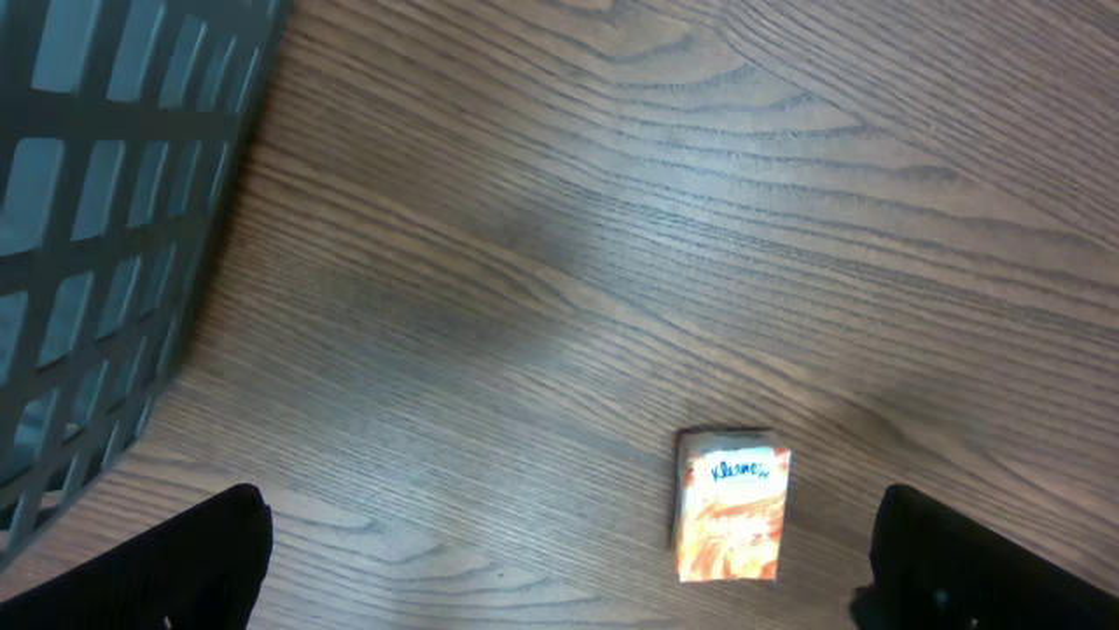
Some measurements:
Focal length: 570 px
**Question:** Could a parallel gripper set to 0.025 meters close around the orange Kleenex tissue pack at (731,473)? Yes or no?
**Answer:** no

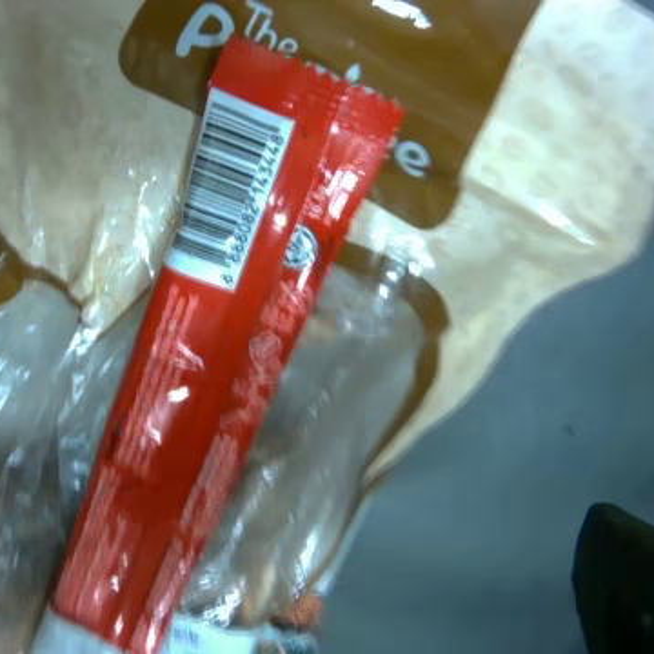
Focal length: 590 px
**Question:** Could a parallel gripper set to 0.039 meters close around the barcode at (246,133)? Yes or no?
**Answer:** yes

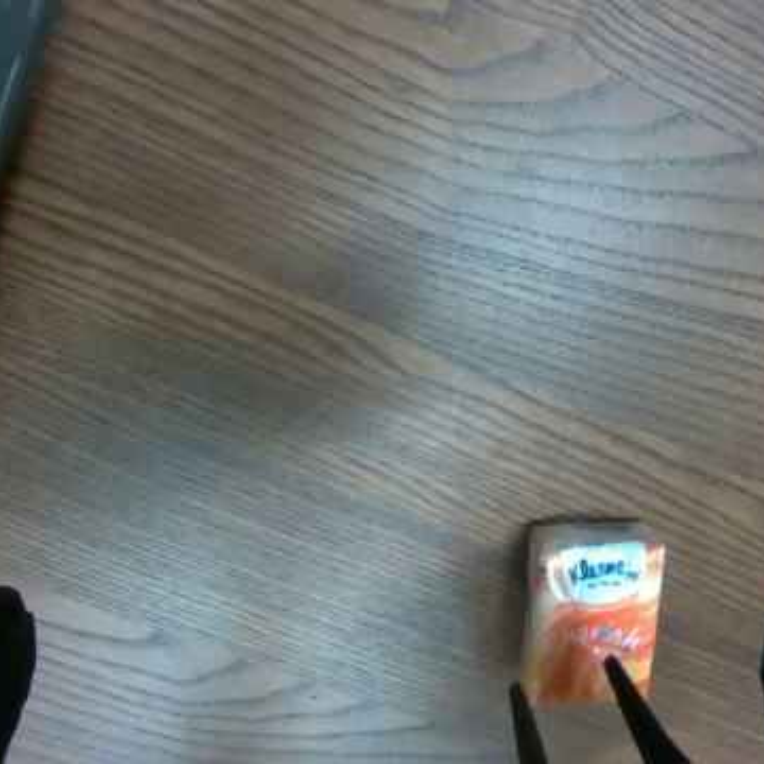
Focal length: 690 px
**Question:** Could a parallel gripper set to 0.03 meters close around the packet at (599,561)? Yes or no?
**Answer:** no

